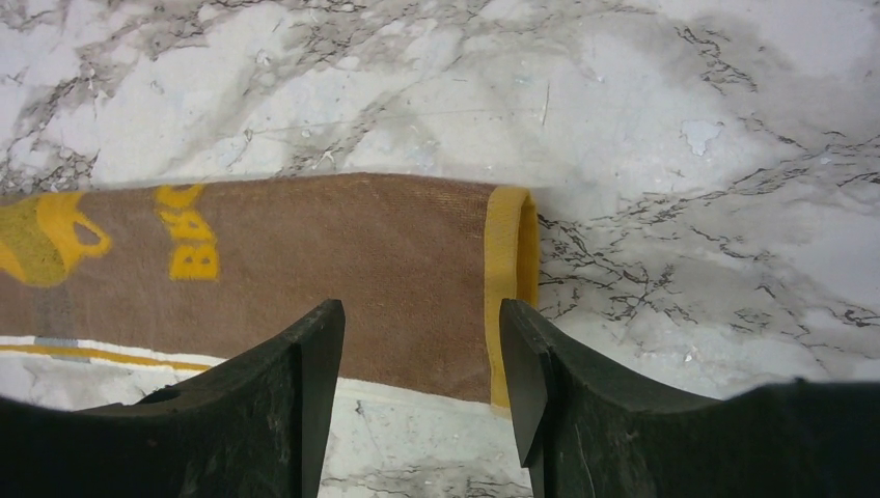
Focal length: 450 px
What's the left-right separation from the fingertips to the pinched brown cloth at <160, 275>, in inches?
7.1 in left
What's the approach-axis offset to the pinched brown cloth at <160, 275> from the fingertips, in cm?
9.8 cm
